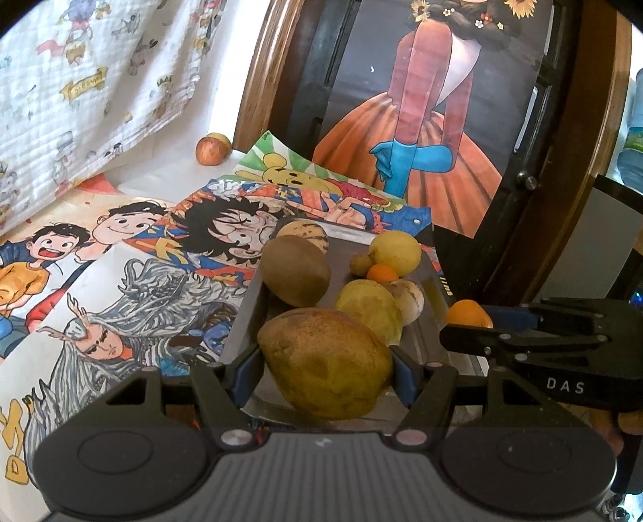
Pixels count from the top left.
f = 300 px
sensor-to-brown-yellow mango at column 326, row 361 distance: 0.115 metres.
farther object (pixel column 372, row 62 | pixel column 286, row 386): Pixel column 372, row 62.
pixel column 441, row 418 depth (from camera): 0.065 metres.
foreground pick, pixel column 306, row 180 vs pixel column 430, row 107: Pixel column 306, row 180.
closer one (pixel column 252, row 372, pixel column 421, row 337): Pixel column 252, row 372.
